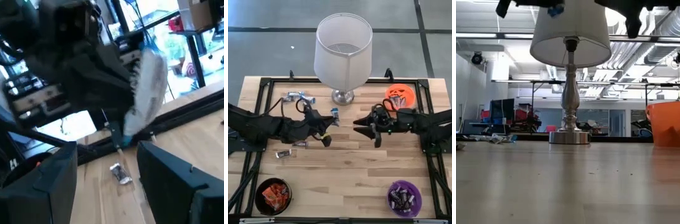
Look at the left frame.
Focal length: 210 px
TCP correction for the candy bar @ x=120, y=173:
right by 6.6 centimeters, down by 27.2 centimeters
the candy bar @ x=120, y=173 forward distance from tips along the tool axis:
34.4 centimeters
